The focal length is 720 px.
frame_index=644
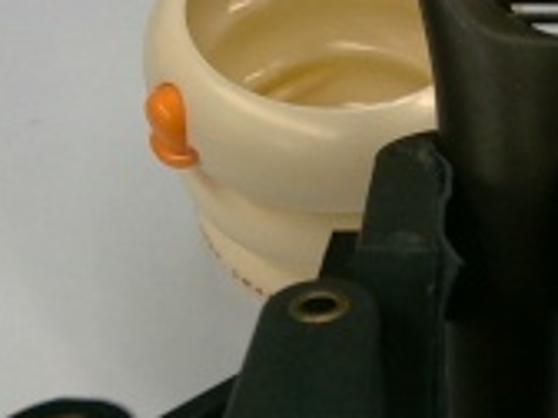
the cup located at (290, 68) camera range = 0.253 meters
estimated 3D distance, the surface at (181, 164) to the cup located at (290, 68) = 0.080 meters
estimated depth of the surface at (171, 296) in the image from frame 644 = 0.255 meters
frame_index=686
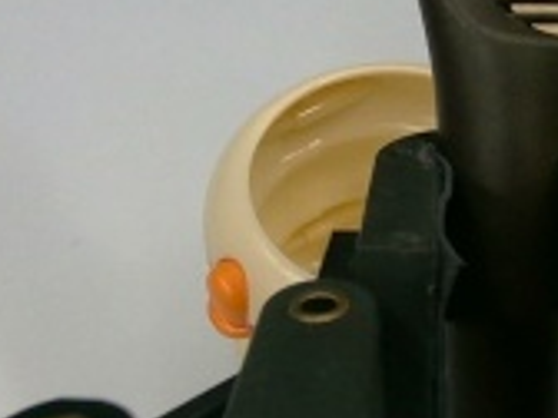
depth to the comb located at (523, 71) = 0.087 meters
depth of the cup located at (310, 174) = 0.241 meters
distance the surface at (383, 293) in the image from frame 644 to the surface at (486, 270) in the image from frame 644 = 0.024 meters
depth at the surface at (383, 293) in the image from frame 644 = 0.075 meters
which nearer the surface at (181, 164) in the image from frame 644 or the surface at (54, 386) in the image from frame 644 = the surface at (181, 164) in the image from frame 644
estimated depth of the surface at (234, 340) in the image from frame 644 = 0.244 meters
